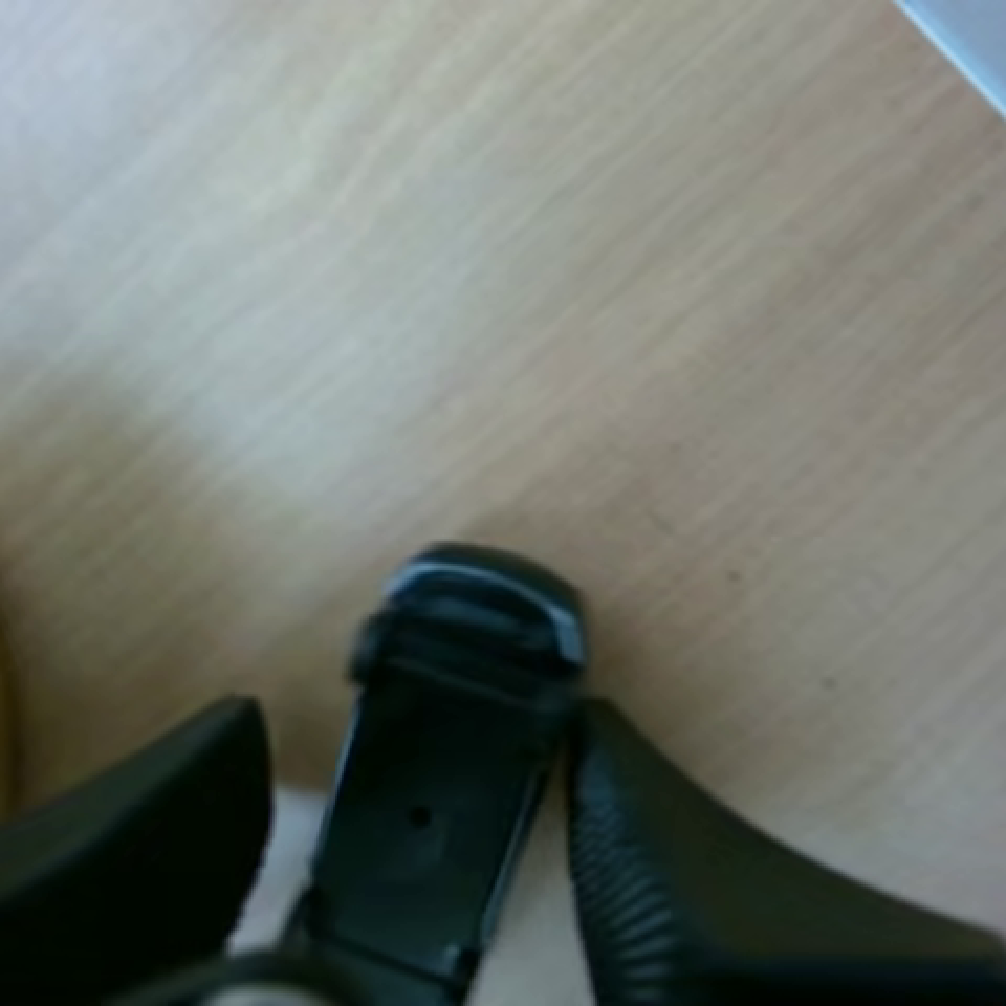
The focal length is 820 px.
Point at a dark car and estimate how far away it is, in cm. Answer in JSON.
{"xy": [451, 786], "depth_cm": 10.4}
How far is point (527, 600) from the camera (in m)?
0.105
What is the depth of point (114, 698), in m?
0.133
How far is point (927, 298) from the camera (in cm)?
11.6
